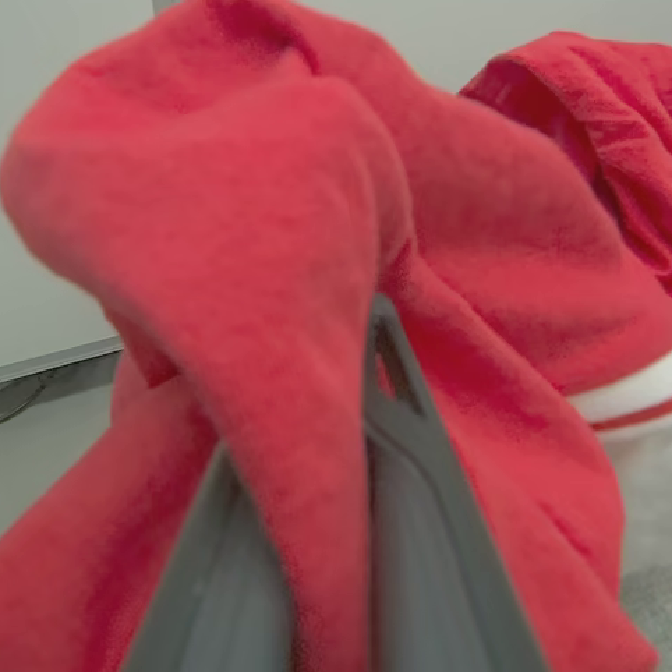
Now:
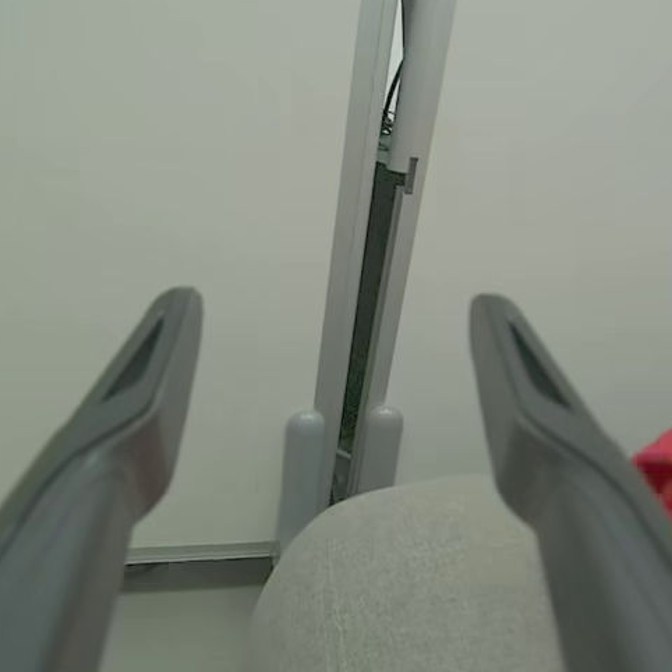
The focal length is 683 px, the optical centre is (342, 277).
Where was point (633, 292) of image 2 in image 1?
[463, 16]
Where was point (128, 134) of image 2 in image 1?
out of view
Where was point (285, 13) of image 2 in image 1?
out of view
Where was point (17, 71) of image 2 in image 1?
out of view
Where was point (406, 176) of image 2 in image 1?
out of view
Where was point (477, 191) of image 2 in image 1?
out of view
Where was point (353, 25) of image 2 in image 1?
out of view
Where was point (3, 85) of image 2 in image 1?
out of view
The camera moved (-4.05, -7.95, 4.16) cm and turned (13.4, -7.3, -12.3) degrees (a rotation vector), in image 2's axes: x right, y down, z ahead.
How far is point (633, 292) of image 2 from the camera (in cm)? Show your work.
Same point in image 1: (463, 16)
Lens distortion: small
Without the rotation = (463, 16) rotated by (-13.4, 7.3, 12.3) degrees = (581, 220)
Parallax in y = 220 - 292 = -72 px
Pixels from centre = 220 - 277 = -57 px
Depth = (focal length × move down - pixels from centre × move ahead) / parallax = (683 × (-7.95) - (-57) × 4.16) / (-72) = (-5429.85 - (-237.12)) / (-72) = -5192.73 / (-72) = 72.1 cm
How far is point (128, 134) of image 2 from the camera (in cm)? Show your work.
Same point in image 1: out of view, so can't triangulate
Depth by eye ≈ 54.8 cm
